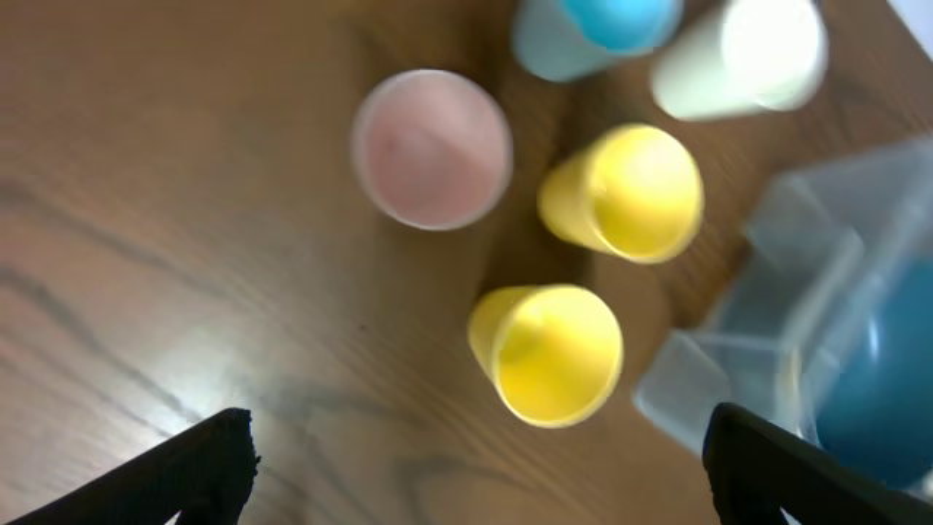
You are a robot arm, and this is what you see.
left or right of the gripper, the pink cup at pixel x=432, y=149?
left
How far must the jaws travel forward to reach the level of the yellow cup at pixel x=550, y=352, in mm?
194 mm
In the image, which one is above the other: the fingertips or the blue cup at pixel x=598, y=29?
the blue cup at pixel x=598, y=29
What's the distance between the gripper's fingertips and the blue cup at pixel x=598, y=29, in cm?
23.4 cm
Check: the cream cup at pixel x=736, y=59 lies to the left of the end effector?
no
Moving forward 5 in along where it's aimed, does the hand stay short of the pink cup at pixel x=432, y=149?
yes
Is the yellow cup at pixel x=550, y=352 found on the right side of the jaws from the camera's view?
yes
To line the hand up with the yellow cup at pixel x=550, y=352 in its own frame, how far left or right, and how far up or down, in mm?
right by 55 mm; down by 125 mm
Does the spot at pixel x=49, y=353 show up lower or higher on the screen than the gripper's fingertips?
higher
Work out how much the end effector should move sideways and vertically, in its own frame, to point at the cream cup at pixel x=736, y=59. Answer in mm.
right by 162 mm; up by 58 mm
